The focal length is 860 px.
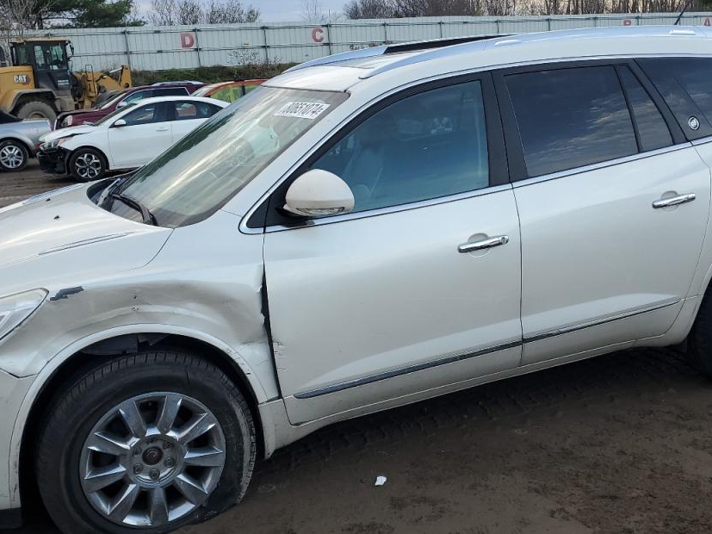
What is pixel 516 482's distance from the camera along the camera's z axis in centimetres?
371

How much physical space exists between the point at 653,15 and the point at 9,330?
45.3 m

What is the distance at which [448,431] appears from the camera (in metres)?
4.24

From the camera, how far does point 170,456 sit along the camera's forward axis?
3.39 metres

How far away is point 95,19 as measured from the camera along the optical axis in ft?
153

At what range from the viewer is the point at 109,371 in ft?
10.6

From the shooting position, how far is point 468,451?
4.02 meters

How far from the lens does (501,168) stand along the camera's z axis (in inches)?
151

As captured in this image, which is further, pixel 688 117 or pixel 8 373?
pixel 688 117

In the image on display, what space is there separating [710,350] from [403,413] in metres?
1.63

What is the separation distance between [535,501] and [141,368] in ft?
5.58

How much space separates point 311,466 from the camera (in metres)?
4.01

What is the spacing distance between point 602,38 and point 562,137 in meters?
0.68

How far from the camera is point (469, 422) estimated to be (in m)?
4.33

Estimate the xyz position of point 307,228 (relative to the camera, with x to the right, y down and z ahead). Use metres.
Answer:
(-0.19, -0.15, 3.49)

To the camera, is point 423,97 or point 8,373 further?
point 423,97

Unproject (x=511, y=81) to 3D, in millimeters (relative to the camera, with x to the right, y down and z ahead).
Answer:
(728, -864, 4002)

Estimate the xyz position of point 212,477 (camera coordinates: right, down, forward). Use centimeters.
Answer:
(-59, 86, 349)

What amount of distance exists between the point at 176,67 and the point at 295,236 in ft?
143

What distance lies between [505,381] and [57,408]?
257cm

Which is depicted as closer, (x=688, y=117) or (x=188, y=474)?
(x=188, y=474)
